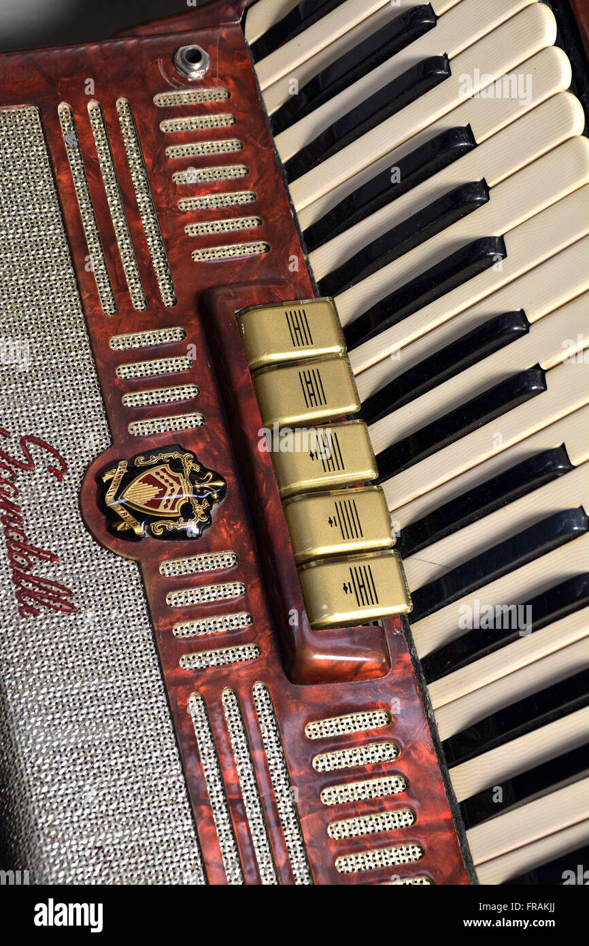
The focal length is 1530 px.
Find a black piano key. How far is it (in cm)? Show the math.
Location: (392, 184)
Edges: (305, 242), (472, 133)
Size in the image = √((472 − 305)² + (242 − 133)²) = 199 px
Real size ≈ 8.3 cm
Depth = focal length × real size ÷ size in the image = 1530 × 8.3 ÷ 199 = 63.8 cm
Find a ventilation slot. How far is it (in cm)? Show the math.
Location: (116, 204)
Edges: (94, 101), (141, 308)
Size in the image = √((141 − 94)² + (308 − 101)²) = 212 px
Real size ≈ 9.0 cm
Depth = focal length × real size ÷ size in the image = 1530 × 9.0 ÷ 212 = 65.0 cm
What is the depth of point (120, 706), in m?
0.59
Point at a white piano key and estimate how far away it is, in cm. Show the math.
Location: (464, 114)
Edges: (298, 217), (568, 63)
Size in the image = √((568 − 298)² + (217 − 63)²) = 311 px
Real size ≈ 12.6 cm
Depth = focal length × real size ÷ size in the image = 1530 × 12.6 ÷ 311 = 62.0 cm
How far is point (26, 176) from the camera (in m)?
0.65
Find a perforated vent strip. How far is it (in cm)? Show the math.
Location: (86, 208)
Edges: (62, 102), (111, 314)
Size in the image = √((111 − 62)² + (314 − 102)²) = 218 px
Real size ≈ 9.1 cm
Depth = focal length × real size ÷ size in the image = 1530 × 9.1 ÷ 218 = 63.9 cm
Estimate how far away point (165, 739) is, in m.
0.58
